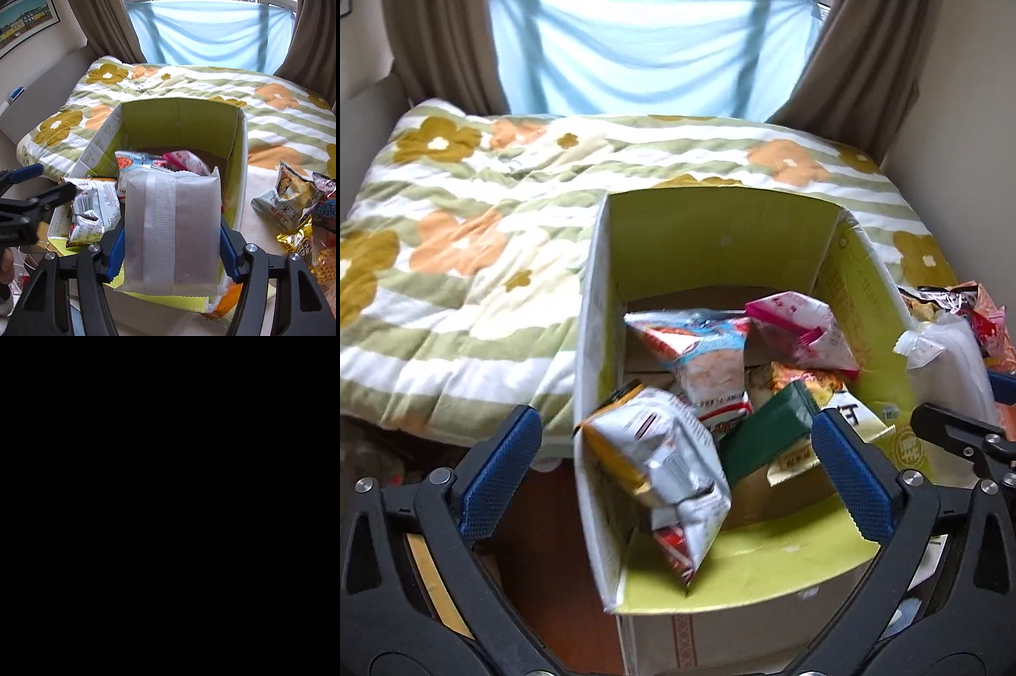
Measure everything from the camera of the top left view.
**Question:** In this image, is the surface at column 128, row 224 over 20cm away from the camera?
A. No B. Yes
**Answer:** A. No

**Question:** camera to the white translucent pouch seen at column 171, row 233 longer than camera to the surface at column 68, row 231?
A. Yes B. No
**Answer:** B. No

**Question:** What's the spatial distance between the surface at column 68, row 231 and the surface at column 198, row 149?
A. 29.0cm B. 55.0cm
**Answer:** A. 29.0cm

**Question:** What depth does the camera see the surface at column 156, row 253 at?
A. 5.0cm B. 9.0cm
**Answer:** B. 9.0cm

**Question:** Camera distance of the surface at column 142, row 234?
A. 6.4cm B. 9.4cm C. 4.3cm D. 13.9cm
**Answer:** B. 9.4cm

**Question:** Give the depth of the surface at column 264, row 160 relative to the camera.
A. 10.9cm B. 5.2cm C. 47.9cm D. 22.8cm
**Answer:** C. 47.9cm

